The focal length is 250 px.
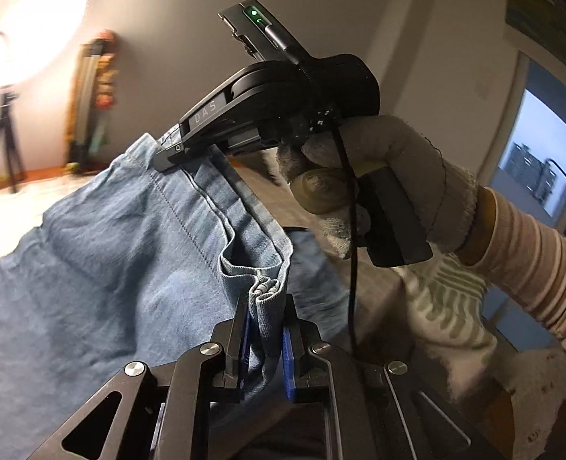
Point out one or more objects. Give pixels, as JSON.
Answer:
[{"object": "jeans", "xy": [109, 259]}]

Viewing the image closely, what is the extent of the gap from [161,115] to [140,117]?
0.193 ft

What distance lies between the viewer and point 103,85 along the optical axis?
1.324 ft

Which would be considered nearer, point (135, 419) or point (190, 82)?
point (135, 419)

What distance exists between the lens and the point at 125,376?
0.055m

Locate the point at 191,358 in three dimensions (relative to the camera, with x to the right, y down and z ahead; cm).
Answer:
(-2.8, 4.0, 6.7)

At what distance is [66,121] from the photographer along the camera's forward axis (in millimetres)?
388

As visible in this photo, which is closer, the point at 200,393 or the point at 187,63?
the point at 200,393

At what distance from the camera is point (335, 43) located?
2.519 ft

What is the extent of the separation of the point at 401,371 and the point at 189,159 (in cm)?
15.8

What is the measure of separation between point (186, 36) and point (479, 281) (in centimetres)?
108.0

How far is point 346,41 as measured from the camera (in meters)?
0.786

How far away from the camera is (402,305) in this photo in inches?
18.24

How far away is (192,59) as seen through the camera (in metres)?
0.508

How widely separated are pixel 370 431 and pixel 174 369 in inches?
2.26

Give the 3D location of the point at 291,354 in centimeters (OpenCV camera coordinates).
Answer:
(0.3, 4.1, 7.6)

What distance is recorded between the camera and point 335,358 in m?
0.071

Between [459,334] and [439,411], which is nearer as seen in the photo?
[439,411]
